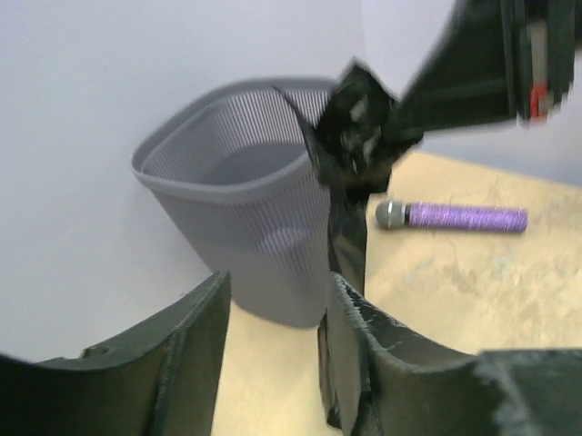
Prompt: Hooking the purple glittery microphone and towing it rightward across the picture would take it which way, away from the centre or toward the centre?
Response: Away from the centre

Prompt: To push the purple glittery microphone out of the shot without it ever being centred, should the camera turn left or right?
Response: Left

